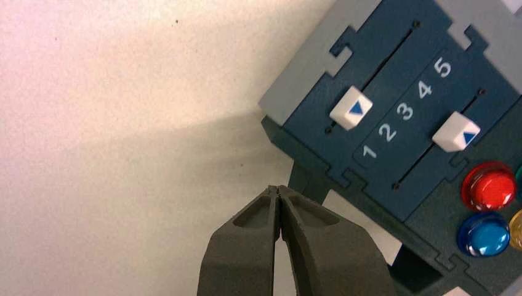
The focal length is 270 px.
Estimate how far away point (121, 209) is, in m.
0.243
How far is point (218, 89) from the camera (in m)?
0.224
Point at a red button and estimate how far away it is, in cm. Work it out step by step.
Location: (488, 190)
Edge pixels: (488, 162), (488, 210)
Apparent size = 210 - 162 = 48 px
Real size ≈ 2.9 cm
Distance from the camera = focal length · real size / apparent size = 270 · 2.9 / 48 = 16.3 cm
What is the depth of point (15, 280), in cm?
25.2
